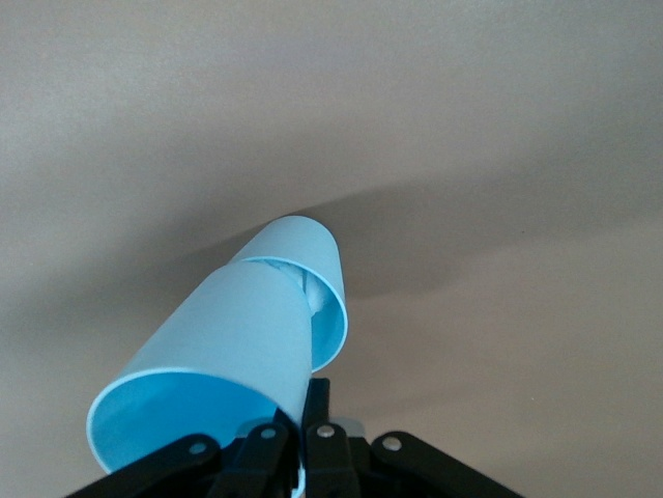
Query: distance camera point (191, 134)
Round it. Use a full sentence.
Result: Along the camera's viewing axis, point (191, 134) is 24cm out.
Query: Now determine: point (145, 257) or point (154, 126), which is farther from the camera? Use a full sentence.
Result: Comparing point (145, 257) with point (154, 126), the object at greater depth is point (145, 257).
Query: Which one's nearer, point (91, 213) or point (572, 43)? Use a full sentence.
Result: The nearer to the camera, of point (91, 213) and point (572, 43), is point (572, 43).
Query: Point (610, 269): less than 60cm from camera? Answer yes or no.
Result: yes
